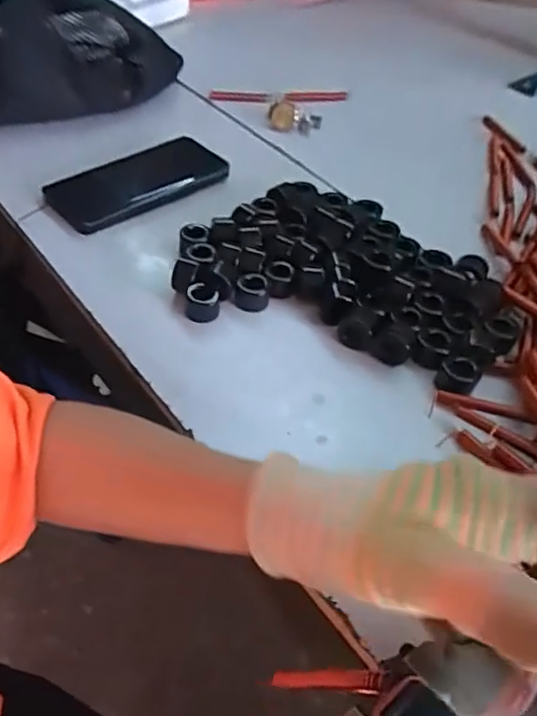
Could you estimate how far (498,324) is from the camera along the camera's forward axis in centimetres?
45.3

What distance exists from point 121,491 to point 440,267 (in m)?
0.32

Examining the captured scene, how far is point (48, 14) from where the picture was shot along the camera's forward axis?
2.178 ft

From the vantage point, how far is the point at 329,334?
0.45 meters

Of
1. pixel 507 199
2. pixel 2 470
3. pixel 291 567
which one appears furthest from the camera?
pixel 507 199

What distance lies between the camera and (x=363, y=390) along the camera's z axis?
0.42 metres

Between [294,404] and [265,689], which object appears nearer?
[294,404]

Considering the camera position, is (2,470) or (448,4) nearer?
(2,470)

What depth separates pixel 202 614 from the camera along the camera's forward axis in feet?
3.25

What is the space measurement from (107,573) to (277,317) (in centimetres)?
75.6

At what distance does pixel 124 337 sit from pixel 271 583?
0.70 meters

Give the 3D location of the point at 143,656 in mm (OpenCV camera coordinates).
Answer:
(-218, 522, 966)

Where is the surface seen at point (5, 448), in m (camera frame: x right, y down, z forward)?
(-0.140, 0.048, 0.299)

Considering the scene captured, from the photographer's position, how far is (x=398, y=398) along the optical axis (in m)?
0.41

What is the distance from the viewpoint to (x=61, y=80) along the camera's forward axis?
63.5 cm

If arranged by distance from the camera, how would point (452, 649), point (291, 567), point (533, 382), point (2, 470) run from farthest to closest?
point (533, 382) > point (2, 470) > point (291, 567) > point (452, 649)

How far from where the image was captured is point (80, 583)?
39.59 inches

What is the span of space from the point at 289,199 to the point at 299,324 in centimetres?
14.0

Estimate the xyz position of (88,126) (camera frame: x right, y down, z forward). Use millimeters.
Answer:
(-193, -242, 639)

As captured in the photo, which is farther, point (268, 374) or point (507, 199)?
point (507, 199)

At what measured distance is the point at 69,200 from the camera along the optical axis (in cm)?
54.4

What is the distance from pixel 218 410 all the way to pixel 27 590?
804mm

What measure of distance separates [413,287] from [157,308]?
0.19m
